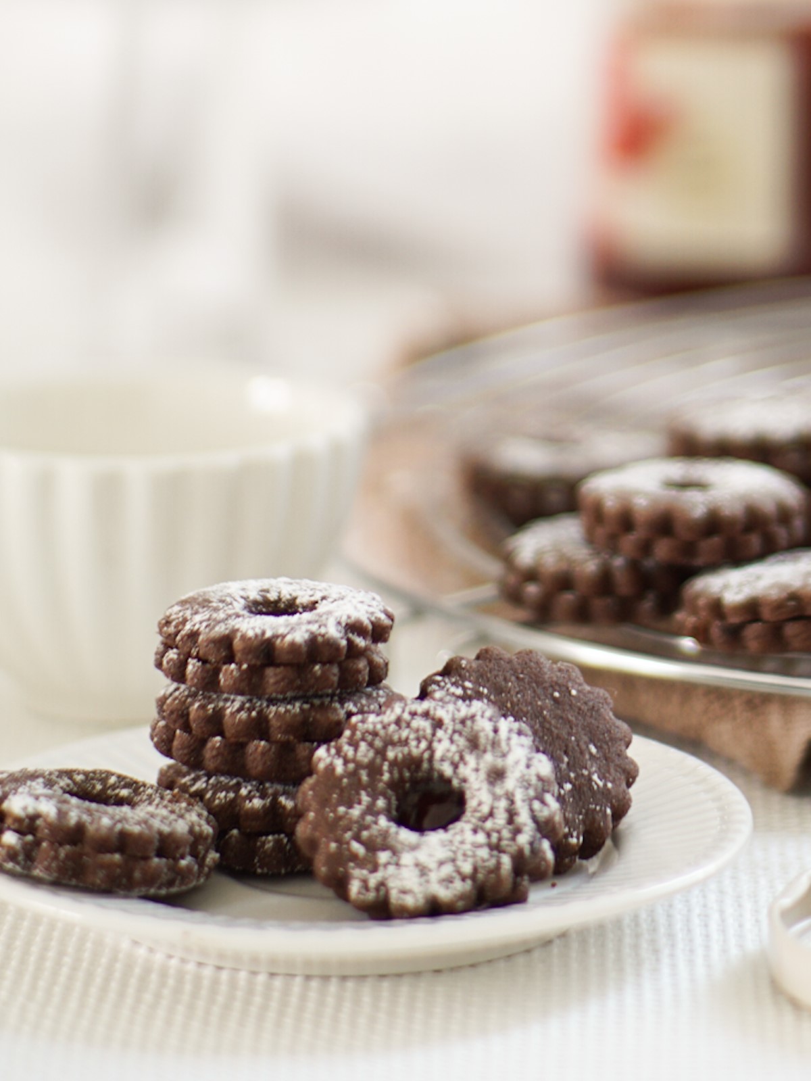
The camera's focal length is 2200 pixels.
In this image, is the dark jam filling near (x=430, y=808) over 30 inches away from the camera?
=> No
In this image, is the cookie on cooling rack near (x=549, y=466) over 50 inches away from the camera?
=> No
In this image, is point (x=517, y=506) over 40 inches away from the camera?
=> No
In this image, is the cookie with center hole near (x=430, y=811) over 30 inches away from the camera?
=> No
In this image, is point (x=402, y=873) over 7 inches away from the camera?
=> Yes
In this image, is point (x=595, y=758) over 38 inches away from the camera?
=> No
